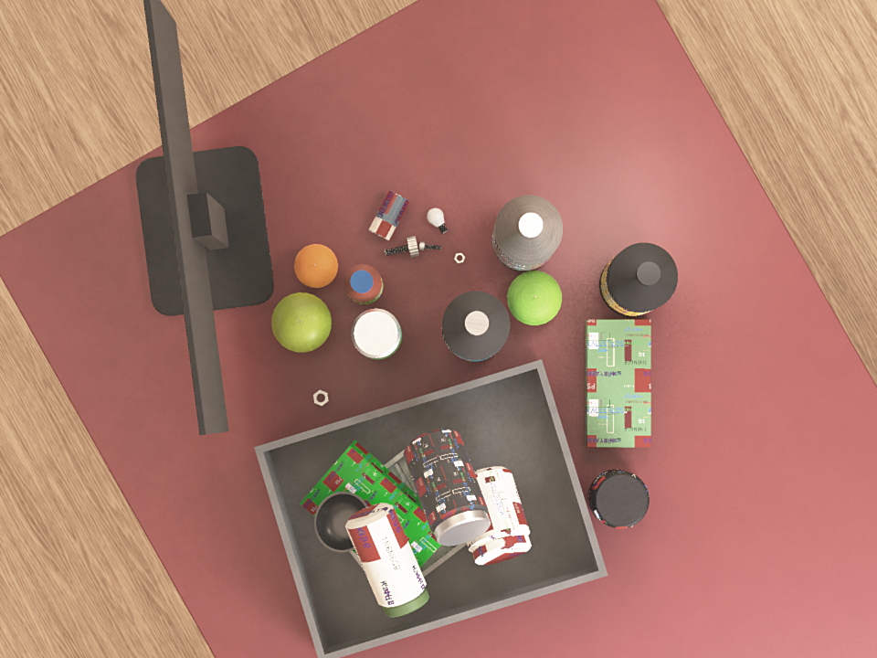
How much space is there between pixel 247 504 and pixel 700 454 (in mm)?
627

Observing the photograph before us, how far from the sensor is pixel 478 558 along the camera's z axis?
11.464ft

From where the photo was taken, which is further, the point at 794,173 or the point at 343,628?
the point at 794,173

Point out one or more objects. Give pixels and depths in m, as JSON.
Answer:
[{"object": "bulb", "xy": [437, 219], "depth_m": 3.606}, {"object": "jar", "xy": [618, 498], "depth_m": 3.498}]

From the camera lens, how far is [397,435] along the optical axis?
11.862 ft

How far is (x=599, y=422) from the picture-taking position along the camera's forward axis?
11.748 feet

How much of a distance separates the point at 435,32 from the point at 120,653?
1.331 m

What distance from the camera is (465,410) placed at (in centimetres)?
361.6

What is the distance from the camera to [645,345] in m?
3.584

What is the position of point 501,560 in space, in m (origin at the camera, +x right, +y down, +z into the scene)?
(0.084, 0.311, 3.538)

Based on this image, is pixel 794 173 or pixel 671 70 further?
pixel 794 173

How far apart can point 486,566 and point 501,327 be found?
16.05 inches

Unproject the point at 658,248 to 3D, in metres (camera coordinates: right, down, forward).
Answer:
(0.283, -0.104, 3.386)

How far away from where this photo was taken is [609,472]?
3.545 meters

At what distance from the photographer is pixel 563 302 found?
3623 mm

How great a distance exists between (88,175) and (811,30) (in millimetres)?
1241

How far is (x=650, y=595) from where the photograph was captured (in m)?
3.612
